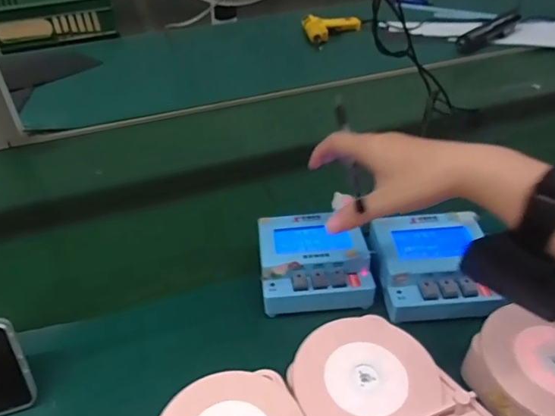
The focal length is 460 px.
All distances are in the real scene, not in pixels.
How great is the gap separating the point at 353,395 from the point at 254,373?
0.235 feet

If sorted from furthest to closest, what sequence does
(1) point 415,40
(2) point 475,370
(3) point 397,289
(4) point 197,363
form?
(1) point 415,40 → (4) point 197,363 → (3) point 397,289 → (2) point 475,370

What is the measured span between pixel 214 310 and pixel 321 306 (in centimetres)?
13.1

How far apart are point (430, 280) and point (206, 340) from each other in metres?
0.24

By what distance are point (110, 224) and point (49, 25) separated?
77.2 centimetres

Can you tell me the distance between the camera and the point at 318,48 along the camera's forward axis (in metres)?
0.99

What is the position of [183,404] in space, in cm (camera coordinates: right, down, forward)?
(-6.5, 13.6, 32.1)

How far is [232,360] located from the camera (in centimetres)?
49.6

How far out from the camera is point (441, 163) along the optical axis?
1.098 ft

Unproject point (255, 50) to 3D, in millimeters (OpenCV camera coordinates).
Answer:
(-49, -341, 1002)

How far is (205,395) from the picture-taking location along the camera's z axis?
1.072ft

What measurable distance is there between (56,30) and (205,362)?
1.04 metres

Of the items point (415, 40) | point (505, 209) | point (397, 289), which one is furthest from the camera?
point (415, 40)

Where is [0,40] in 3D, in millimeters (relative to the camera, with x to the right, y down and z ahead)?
(-691, -418, 1139)

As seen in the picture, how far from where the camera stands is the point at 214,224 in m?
0.68

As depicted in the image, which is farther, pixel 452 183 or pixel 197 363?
pixel 197 363

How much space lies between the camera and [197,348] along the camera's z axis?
19.52 inches

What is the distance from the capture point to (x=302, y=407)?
1.048 ft

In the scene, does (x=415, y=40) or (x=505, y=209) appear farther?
(x=415, y=40)

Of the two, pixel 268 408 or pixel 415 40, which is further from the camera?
pixel 415 40

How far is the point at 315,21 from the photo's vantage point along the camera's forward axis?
3.439 feet

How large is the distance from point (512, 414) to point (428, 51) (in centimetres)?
86.6

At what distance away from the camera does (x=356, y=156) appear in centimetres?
37.6
